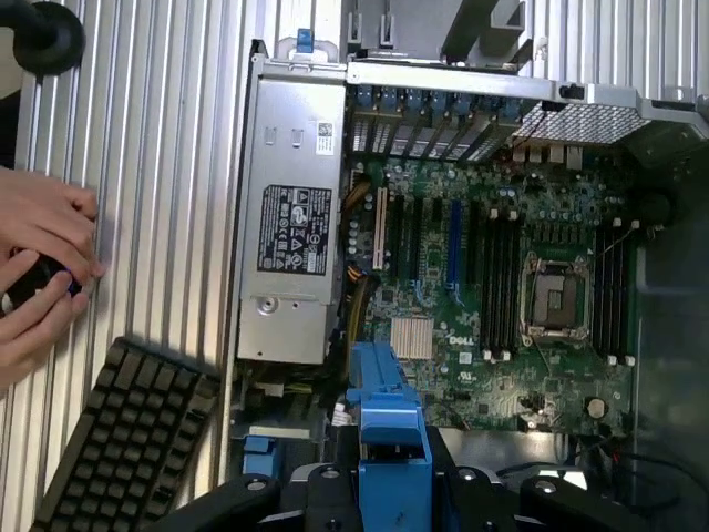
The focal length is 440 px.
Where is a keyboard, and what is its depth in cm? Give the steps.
Position in the image: (127, 438)
Endpoints: (74, 431), (181, 479)
Size in the image = √((181 − 74)² + (479 − 431)²) = 117 px
True size ≈ 11.9 cm
Distance from the camera = focal length × true size ÷ size in the image = 440 × 11.9 ÷ 117 = 44.8 cm
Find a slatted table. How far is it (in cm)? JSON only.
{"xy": [167, 166], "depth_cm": 48.0}
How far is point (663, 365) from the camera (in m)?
0.441
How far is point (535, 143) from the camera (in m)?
0.451
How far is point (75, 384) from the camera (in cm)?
46.6
